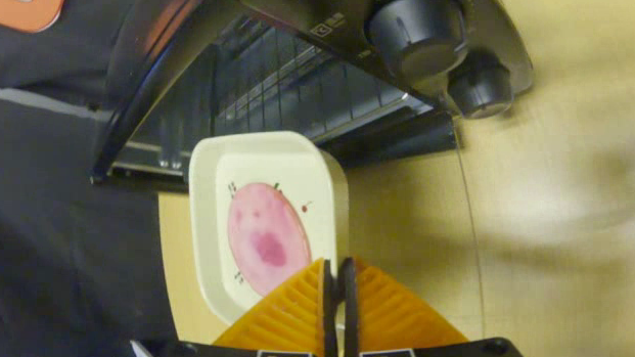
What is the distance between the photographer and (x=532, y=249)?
18.5 cm

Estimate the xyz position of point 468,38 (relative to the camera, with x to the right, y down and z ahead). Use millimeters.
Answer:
(63, -65, 115)

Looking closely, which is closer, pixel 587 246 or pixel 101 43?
pixel 587 246

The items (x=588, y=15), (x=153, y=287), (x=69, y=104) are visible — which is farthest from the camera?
(x=153, y=287)

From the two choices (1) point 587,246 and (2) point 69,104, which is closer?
(1) point 587,246

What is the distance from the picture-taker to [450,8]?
88 millimetres

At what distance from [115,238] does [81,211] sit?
0.493 feet

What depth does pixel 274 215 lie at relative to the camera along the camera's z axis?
19.2 centimetres

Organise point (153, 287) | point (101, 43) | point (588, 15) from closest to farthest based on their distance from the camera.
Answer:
point (588, 15) → point (101, 43) → point (153, 287)

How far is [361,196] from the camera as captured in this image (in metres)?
0.292

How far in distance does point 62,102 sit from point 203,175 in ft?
2.797

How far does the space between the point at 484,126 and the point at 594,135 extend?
3.31 inches

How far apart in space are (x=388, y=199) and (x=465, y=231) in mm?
74

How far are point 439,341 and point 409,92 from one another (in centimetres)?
14.1

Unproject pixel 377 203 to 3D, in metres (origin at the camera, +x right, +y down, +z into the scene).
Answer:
(0.051, 0.025, 0.279)

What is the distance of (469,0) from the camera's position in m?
0.091

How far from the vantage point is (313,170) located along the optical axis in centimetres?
17.2

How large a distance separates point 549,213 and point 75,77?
976mm

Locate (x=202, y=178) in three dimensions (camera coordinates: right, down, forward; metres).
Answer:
(-0.085, 0.002, 0.234)

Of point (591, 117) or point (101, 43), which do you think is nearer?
point (591, 117)

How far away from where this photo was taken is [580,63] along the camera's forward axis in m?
0.159

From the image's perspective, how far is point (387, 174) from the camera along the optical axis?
0.274 meters

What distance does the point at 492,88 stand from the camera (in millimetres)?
141
